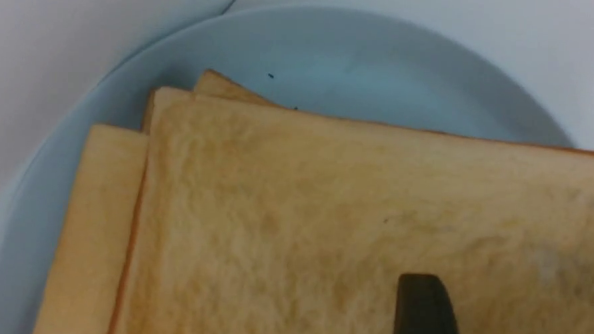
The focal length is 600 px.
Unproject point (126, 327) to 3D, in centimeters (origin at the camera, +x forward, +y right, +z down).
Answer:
(14.6, -4.1, 3.8)

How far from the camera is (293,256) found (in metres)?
0.14

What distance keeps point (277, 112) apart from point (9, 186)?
10.9 cm

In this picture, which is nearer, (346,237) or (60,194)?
(346,237)

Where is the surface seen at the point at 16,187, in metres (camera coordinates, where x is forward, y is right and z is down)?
(0.203, -0.092, 0.007)

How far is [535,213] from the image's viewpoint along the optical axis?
0.412ft

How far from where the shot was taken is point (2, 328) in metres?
0.19

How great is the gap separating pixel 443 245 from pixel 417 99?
0.241 feet

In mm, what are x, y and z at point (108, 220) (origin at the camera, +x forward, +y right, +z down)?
(154, -48, 14)

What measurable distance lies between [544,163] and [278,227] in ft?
0.20

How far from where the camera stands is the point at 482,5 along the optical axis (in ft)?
0.68

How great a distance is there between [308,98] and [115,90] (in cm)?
6.2

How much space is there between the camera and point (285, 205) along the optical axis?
14.3 cm

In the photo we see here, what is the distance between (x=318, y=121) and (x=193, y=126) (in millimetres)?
32

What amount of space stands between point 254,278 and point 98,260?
1.62 inches

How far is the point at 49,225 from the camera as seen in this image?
0.20 meters

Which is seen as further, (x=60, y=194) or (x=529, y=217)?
(x=60, y=194)

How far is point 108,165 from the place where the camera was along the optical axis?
15.7 cm

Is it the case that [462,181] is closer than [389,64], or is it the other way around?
[462,181]

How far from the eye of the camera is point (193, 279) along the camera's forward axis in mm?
144

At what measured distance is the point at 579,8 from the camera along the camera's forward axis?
199 millimetres
